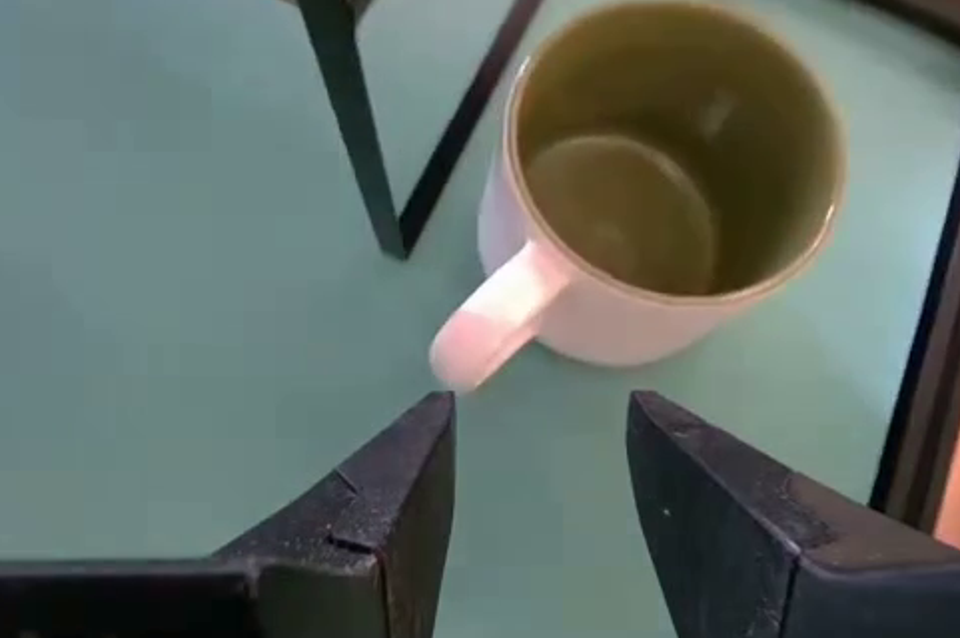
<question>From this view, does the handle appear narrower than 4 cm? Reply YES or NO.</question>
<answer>YES</answer>
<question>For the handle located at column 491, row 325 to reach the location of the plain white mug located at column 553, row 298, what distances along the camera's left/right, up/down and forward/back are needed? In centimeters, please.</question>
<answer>right: 1.7, up: 0.8, forward: 0.9</answer>
